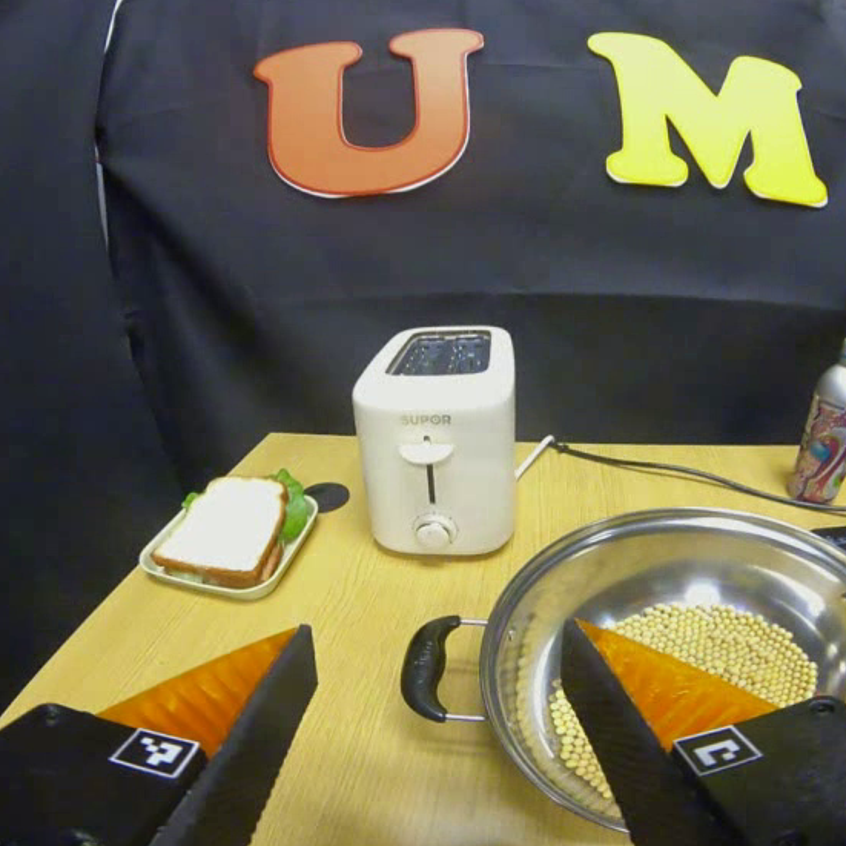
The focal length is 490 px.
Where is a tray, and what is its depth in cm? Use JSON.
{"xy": [168, 576], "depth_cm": 33.2}
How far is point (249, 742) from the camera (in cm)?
8.4
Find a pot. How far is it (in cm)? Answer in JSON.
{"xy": [740, 561], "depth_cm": 28.8}
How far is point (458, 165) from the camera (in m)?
0.533
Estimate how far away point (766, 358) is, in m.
0.593
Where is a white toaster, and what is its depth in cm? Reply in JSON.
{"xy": [433, 387], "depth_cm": 34.7}
